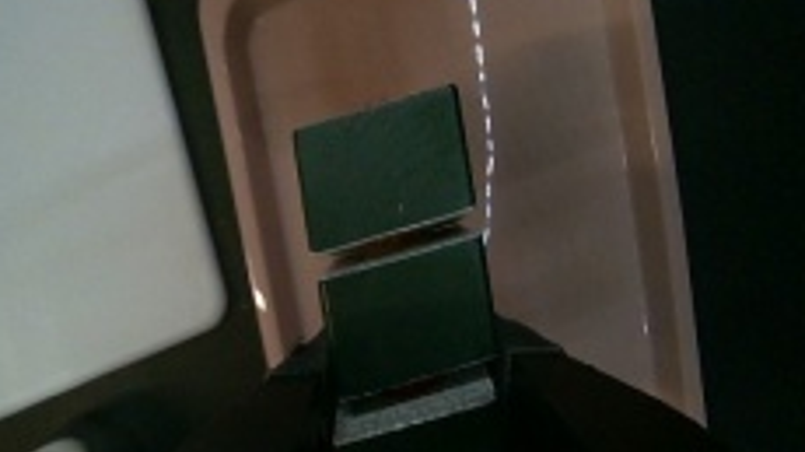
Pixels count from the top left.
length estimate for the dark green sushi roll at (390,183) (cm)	3
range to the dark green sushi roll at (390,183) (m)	0.10
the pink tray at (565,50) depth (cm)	20
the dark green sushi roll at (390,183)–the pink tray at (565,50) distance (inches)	5
